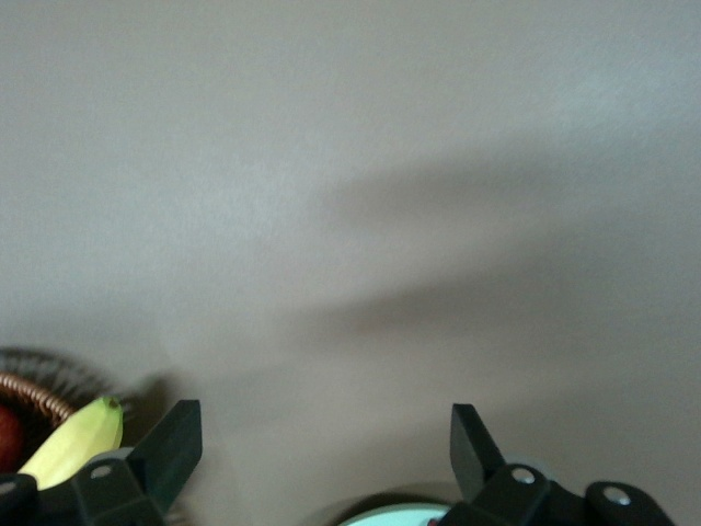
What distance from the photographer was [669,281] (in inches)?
10.68

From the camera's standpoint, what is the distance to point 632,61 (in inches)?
9.87

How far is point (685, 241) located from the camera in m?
0.267

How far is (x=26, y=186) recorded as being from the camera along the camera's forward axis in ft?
0.890

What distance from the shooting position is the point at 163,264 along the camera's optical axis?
27.8 cm

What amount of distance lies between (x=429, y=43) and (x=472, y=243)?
0.407ft

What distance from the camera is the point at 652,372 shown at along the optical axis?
28.2cm

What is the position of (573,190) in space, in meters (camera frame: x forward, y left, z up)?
(0.264, -0.137, 0.048)

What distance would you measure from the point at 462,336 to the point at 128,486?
8.72 inches

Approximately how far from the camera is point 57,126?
26.5 cm

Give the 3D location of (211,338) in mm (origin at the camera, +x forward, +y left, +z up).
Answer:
(285, 96, -47)

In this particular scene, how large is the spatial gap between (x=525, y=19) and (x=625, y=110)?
3.23 inches

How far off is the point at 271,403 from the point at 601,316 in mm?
229

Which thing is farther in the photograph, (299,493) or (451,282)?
(299,493)

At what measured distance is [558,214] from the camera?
26.6 centimetres

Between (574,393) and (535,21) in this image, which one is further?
(574,393)
